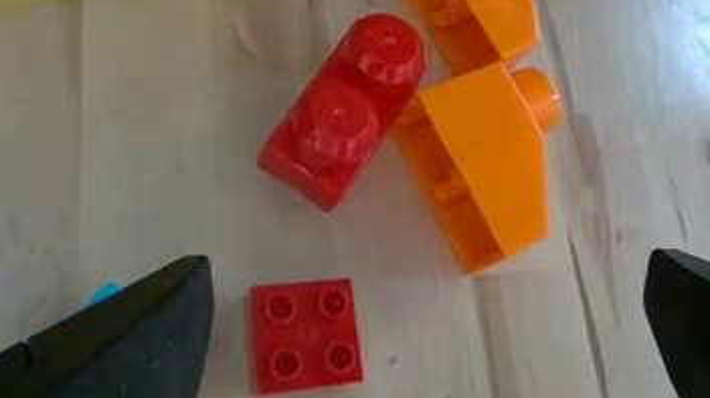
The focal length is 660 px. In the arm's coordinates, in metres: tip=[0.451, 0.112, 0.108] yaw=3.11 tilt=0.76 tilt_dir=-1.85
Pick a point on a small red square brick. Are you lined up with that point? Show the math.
Small red square brick: pixel (306, 332)
Where the gripper would land if it went straight down: (343, 355)
Gap right in the picture ≈ -0.010 m
Gap up in the picture ≈ 0.007 m
Picture right, in the arm's axes = (cos(yaw), sin(yaw)) = (cos(3.11), sin(3.11)) = (-1.000, 0.032)
Picture up, in the arm's axes = (-sin(yaw), cos(yaw)) = (-0.032, -1.000)
Move = gap right · picture right + gap up · picture up = -0.010 · (-1.000, 0.032) + 0.007 · (-0.032, -1.000) = (0.010, -0.007) m
New position = tip + move = (0.451, 0.112) + (0.010, -0.007) = (0.461, 0.105) m
Length of the move = √(0.010² + (-0.007)²) = 0.012 m
Lined up (within 0.02 m)? 0.012 < 0.02, so yes
